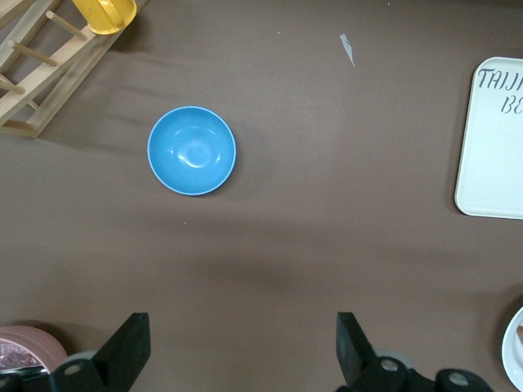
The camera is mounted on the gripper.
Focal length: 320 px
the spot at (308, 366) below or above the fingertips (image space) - below
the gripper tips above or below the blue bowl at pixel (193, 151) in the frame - below
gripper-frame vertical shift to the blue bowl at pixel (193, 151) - up 11.0cm
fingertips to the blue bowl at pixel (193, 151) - 39.7cm
